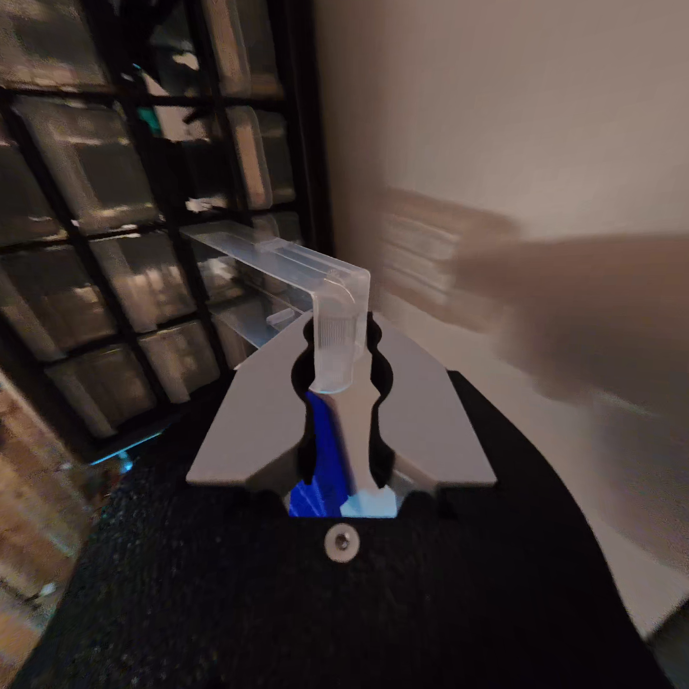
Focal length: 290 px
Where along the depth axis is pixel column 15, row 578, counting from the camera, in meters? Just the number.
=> 3.534
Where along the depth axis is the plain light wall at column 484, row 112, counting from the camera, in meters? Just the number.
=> 0.118
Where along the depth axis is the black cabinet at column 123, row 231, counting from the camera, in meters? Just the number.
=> 0.162
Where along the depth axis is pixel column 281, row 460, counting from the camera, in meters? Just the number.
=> 0.068
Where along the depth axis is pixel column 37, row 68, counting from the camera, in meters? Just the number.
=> 0.125
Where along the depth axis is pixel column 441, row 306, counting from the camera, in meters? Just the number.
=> 0.173
